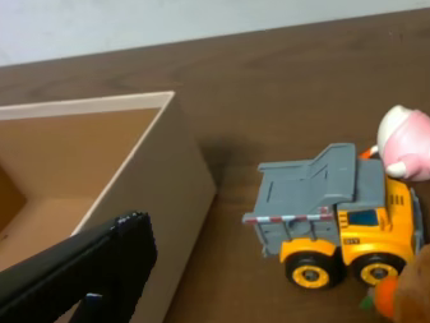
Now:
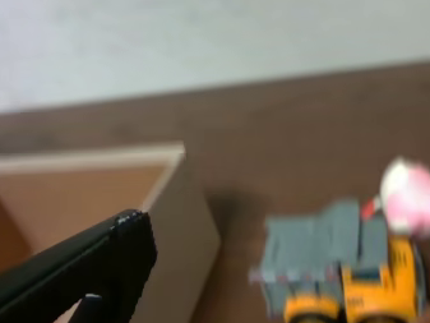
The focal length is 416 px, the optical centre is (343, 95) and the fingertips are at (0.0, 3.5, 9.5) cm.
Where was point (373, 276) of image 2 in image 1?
[369, 217]
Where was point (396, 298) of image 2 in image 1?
[392, 236]
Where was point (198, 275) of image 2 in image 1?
[193, 220]
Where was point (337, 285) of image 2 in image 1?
[333, 226]
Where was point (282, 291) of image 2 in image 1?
[277, 233]
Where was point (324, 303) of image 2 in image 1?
[320, 243]
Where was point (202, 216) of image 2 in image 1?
[195, 162]
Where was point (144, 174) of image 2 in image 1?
[134, 117]
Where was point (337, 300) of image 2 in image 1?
[333, 240]
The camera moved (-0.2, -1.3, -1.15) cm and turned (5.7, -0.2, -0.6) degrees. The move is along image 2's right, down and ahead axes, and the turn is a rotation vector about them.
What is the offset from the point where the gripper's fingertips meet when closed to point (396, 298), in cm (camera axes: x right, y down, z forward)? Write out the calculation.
Same point in image 1: (392, 236)
Lens distortion: small, but the point shifts too little to triangulate reliably
Depth by eye ≈ 23.7 cm
Right of the camera = (x − centre x) × depth ÷ focal length = (396 − 343) × 23.7 ÷ 416 = 3.0 cm
Down from the camera = (y − centre y) × depth ÷ focal length = (298 − 95) × 23.7 ÷ 416 = 11.6 cm
From the fingertips = (right, down, depth) − fingertips = (3.0, 11.6, 23.7) − (0.0, 3.5, 9.5) = (3.0, 8.1, 14.2) cm
Would closing now pinch that exact spot? no
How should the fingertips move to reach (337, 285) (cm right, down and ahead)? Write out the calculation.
Same point in image 1: (333, 226)
Lens distortion: small, but the point shifts too little to triangulate reliably
Depth by eye ≈ 23.9 cm
Right of the camera = (x − centre x) × depth ÷ focal length = (337 − 343) × 23.9 ÷ 416 = -0.3 cm
Down from the camera = (y − centre y) × depth ÷ focal length = (285 − 95) × 23.9 ÷ 416 = 10.9 cm
From the fingertips = (right, down, depth) − fingertips = (-0.3, 10.9, 23.9) − (0.0, 3.5, 9.5) = (-0.3, 7.4, 14.4) cm
Would closing now pinch that exact spot? no
